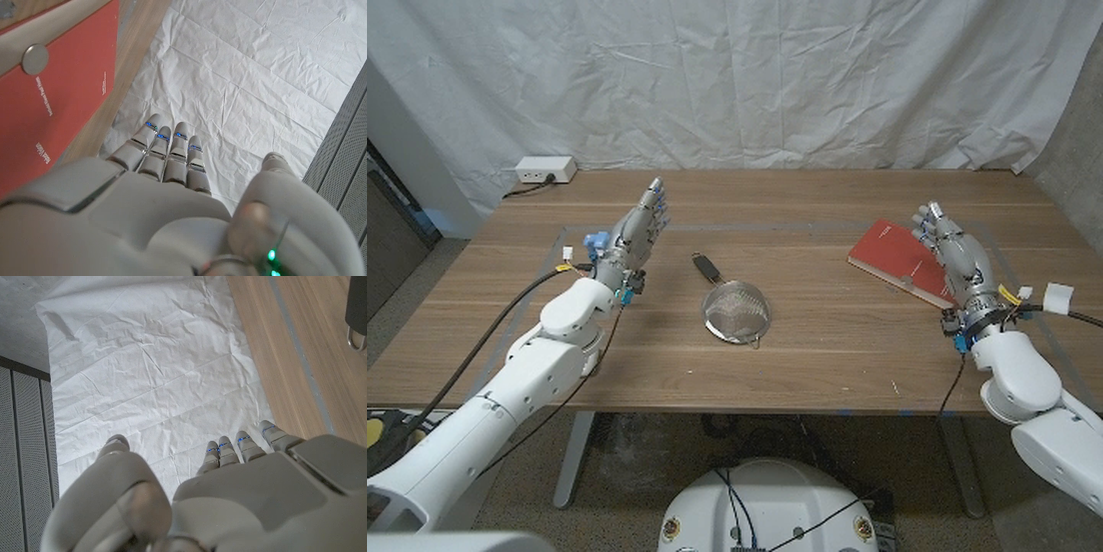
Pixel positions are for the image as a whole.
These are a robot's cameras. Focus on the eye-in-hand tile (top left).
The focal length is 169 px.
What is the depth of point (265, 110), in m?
0.70
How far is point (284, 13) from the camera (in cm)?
66.8
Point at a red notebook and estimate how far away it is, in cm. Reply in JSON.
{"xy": [29, 131], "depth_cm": 16.6}
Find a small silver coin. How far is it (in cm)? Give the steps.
Position in the image: (34, 59)
Opposite edges: (23, 70), (46, 48)
Span in pixels = sqrt((46 - 23)^2 + (70 - 48)^2) = 32 px
True span: about 2.4 cm
Depth = focal length * true span / span in pixels = 169 * 2.4 / 32 = 12.7 cm
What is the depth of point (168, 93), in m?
0.61
